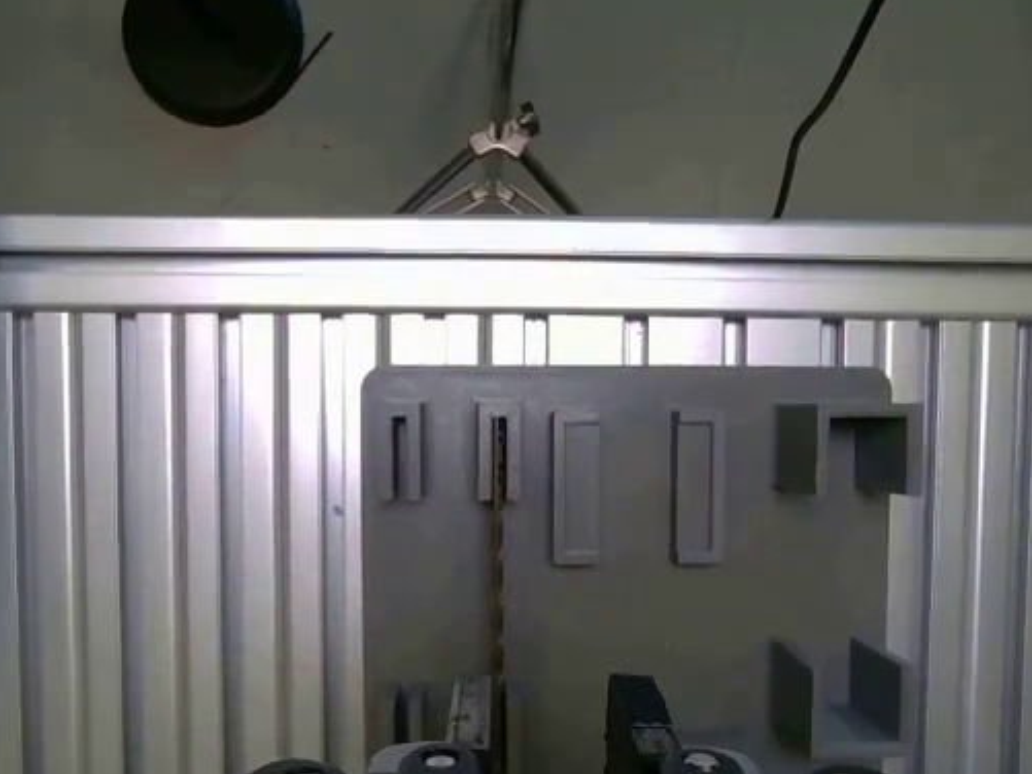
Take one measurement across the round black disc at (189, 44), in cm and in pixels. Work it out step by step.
Real size ≈ 23.1 cm
Opposite edges: (127, 54), (302, 26)
Size in pixels = √((302 - 127)² + (54 - 26)²) = 177 px
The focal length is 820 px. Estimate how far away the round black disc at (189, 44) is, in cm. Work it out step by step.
Depth = focal length · real size / size in pixels = 820 · 23.1 / 177 = 107.0 cm
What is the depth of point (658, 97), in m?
1.102
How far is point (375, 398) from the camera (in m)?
0.308
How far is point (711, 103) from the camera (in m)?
1.104
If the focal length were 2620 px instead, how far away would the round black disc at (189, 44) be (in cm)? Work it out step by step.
Depth = focal length · real size / size in pixels = 2620 · 23.1 / 177 = 341.9 cm
